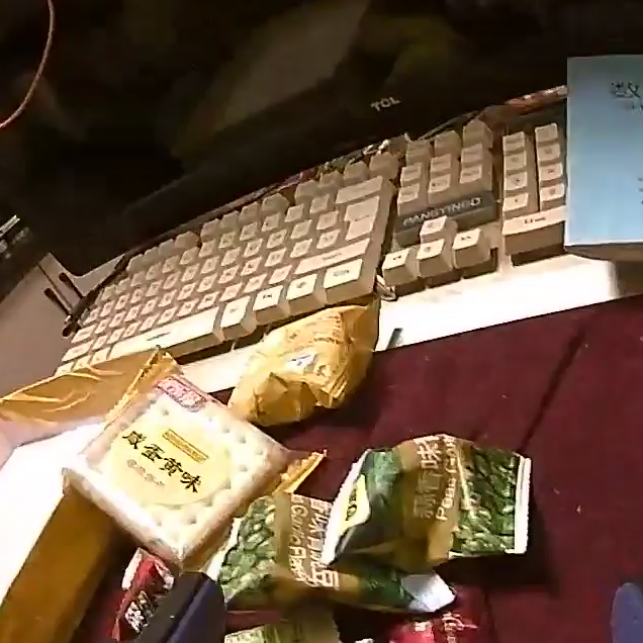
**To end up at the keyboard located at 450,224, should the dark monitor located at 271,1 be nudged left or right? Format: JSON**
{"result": "right"}

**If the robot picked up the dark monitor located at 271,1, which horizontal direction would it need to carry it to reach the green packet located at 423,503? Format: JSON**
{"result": "right"}

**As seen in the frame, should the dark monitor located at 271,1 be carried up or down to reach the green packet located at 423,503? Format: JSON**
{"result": "down"}

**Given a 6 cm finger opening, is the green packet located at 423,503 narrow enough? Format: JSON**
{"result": true}

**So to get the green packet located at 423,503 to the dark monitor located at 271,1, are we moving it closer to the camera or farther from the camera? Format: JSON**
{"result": "farther"}

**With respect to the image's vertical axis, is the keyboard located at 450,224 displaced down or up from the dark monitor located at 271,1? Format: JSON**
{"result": "down"}

